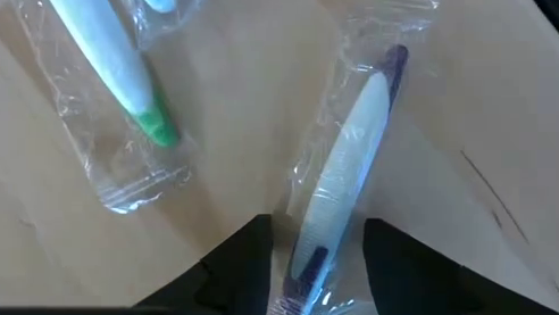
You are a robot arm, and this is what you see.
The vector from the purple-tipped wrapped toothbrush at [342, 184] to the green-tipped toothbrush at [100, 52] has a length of 7.4 cm.
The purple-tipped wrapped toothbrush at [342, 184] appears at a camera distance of 10.0 cm.
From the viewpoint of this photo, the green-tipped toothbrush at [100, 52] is 10.0 cm away.
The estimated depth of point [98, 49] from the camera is 9.9 cm.
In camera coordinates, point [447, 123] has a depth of 10.3 cm.
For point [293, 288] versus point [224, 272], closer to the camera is point [224, 272].
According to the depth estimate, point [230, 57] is 10.4 cm from the camera.
